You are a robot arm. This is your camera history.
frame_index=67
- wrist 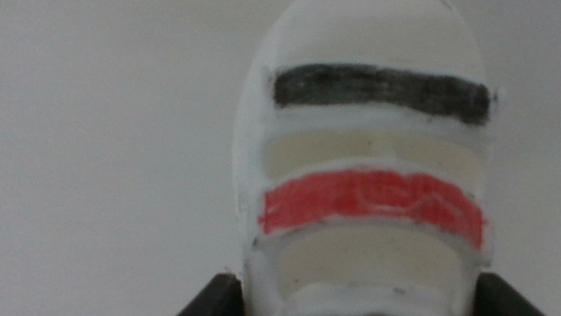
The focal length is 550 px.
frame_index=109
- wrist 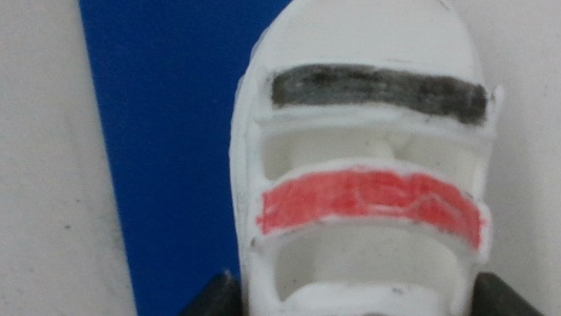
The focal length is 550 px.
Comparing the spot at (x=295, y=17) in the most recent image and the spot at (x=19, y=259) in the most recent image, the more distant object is the spot at (x=19, y=259) in the most recent image.
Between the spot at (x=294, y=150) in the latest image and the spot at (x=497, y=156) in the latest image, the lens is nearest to the spot at (x=294, y=150) in the latest image.
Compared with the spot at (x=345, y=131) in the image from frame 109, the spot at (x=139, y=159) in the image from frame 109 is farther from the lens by 52 mm.
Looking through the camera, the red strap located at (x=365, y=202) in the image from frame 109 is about 89 mm away.
